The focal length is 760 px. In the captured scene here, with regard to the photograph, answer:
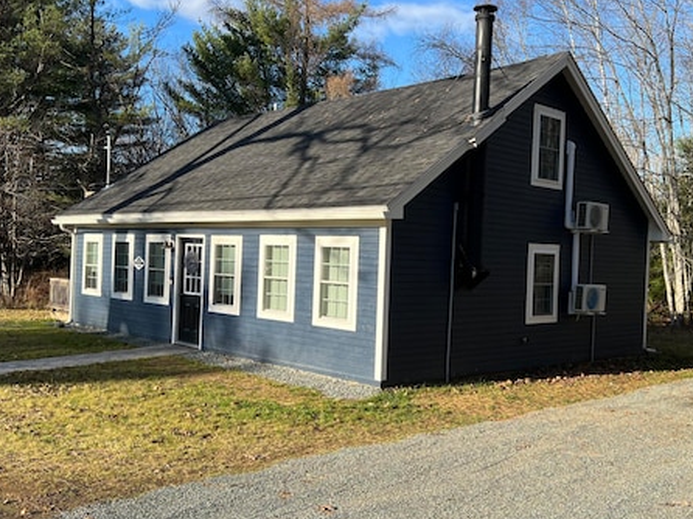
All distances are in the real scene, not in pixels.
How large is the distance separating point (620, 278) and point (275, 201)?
703 cm

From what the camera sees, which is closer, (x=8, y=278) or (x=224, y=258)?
(x=224, y=258)

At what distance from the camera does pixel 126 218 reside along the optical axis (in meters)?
15.4

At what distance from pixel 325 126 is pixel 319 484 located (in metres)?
9.92

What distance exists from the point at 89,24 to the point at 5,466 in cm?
2572

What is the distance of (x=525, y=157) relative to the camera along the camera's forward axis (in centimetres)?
1228

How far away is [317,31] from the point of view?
29096mm

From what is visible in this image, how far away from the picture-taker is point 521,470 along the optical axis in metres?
6.36

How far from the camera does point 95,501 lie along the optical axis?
5.43m

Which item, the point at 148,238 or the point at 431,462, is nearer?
the point at 431,462

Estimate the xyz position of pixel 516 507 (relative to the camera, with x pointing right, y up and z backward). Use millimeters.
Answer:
(1217, -1771, -5367)

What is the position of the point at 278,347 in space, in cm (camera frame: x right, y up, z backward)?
(-106, -138, -1200)

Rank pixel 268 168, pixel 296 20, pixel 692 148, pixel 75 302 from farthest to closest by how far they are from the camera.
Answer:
1. pixel 296 20
2. pixel 692 148
3. pixel 75 302
4. pixel 268 168

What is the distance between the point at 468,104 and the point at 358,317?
4.19 m

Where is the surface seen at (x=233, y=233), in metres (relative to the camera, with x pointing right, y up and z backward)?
(-1.91, 0.44, -12.98)

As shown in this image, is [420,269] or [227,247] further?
[227,247]

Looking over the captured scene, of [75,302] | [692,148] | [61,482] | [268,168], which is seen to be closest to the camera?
[61,482]

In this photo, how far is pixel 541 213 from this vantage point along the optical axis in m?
12.6

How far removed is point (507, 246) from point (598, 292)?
7.32 ft

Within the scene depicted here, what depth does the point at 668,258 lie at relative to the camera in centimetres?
2420

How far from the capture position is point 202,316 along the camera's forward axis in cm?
1363

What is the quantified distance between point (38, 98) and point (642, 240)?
21.5m

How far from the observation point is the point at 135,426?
7.77 meters
